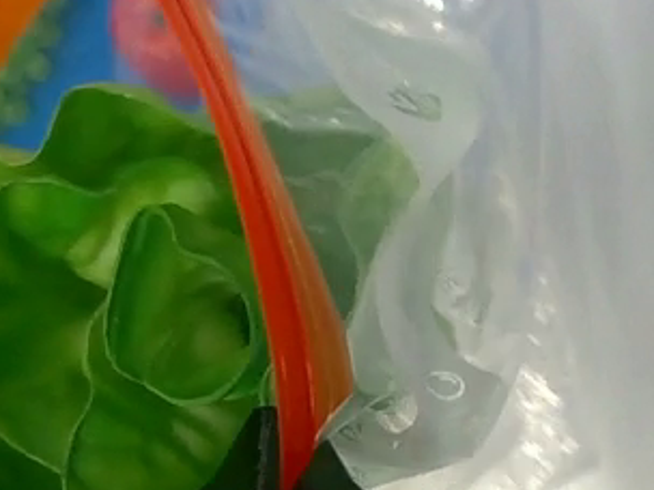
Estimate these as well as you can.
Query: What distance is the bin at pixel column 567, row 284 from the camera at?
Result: I don't see the bin anywhere in the frame.
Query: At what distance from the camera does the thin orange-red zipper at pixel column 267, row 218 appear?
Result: The camera is 130 millimetres from the thin orange-red zipper at pixel column 267, row 218.
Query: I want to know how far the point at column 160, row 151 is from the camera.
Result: Close to 162 millimetres.
